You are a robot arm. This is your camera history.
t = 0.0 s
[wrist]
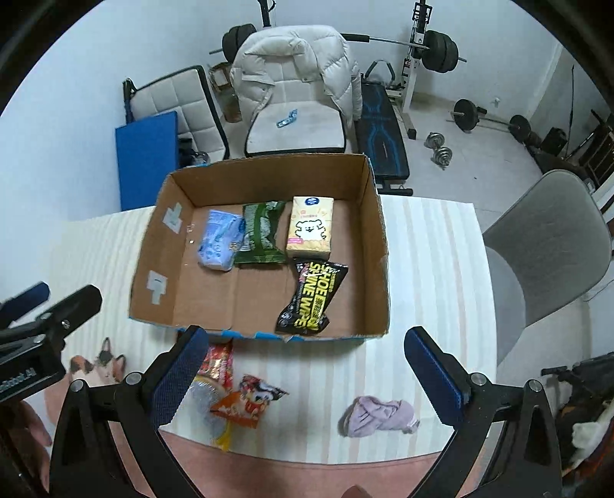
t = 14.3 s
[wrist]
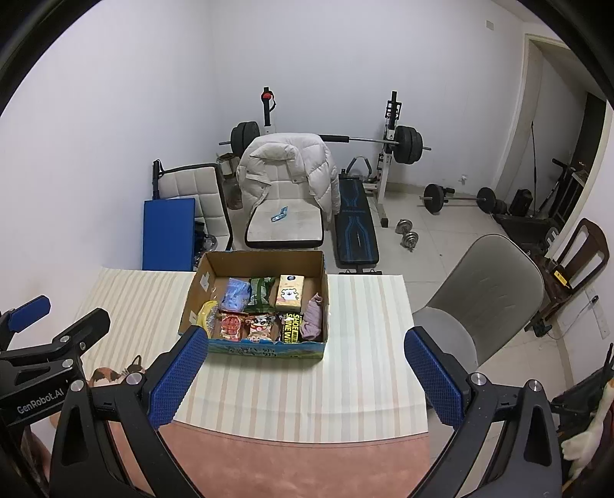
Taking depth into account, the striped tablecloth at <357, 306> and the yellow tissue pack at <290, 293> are 7.1 inches apart.
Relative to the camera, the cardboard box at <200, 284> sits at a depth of 22.2 inches.
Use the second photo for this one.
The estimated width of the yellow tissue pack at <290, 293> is 2.4 inches.
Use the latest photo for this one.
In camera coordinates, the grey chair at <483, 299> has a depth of 27.4 inches.
